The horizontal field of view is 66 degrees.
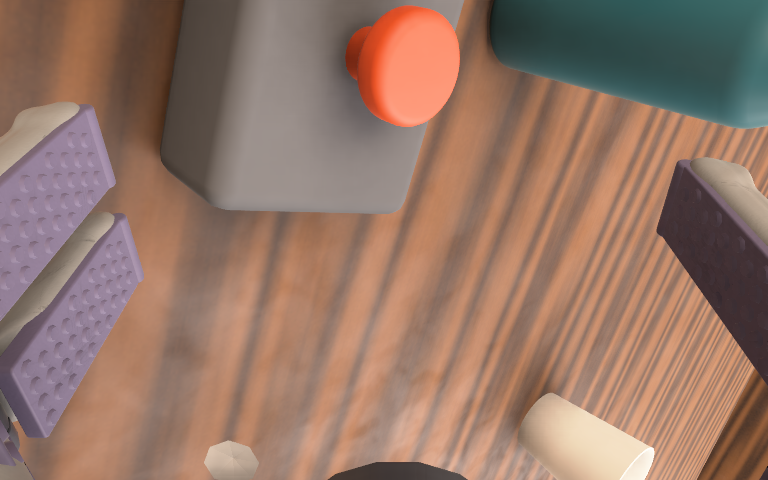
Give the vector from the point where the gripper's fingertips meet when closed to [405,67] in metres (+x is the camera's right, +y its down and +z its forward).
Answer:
(0.005, -0.041, 0.044)

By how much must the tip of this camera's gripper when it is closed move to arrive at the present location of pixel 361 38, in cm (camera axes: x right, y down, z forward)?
(-0.9, -5.5, 6.0)

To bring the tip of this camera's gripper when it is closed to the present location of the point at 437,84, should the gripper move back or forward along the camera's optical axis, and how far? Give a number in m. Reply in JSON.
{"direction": "forward", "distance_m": 0.056}

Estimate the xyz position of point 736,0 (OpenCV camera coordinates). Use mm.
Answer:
(133, -90, 225)

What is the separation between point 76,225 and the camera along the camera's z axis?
0.373ft

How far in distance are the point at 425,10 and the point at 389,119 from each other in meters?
0.03

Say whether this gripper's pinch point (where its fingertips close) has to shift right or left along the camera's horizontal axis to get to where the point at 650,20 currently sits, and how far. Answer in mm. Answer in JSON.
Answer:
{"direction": "right", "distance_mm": 107}

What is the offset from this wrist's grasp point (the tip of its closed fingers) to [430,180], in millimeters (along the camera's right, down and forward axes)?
(24, -23, 194)

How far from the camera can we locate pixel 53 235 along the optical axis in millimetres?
107

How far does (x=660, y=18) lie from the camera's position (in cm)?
24.1

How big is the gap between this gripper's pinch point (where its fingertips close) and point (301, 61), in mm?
76

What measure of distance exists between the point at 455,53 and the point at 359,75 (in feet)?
0.11

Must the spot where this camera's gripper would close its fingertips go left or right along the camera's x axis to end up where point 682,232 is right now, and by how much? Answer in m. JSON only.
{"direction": "right", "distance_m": 0.060}

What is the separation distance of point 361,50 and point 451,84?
0.03 meters

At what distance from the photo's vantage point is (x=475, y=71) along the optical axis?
0.32 meters

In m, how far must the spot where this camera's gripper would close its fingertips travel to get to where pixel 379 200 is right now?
0.10

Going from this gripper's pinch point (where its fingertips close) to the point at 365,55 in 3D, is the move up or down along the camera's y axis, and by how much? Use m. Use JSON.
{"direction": "up", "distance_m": 0.044}

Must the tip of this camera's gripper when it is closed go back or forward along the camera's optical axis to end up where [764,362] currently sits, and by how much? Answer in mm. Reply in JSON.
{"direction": "back", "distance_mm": 35}

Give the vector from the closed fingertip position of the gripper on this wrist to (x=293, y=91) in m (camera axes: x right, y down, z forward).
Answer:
(-0.031, -0.037, 0.057)

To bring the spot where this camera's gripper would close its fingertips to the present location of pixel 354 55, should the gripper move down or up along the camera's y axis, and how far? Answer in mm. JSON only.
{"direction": "up", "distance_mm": 50}
